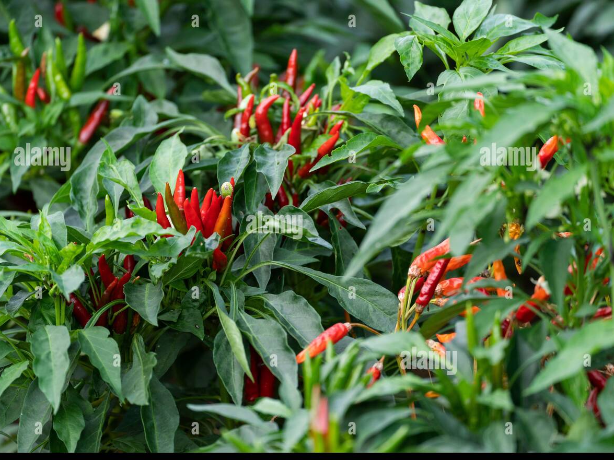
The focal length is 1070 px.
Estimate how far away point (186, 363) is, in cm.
93.1
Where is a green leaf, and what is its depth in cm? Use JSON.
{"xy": [231, 330], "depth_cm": 67.1}
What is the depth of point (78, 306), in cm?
72.8
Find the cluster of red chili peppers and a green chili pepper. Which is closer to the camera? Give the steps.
Cluster of red chili peppers: at (285, 126), depth ≈ 83.2 cm
Green chili pepper: at (79, 66), depth ≈ 97.8 cm
Depths: 83.2 < 97.8
Closer: cluster of red chili peppers
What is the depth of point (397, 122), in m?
0.795
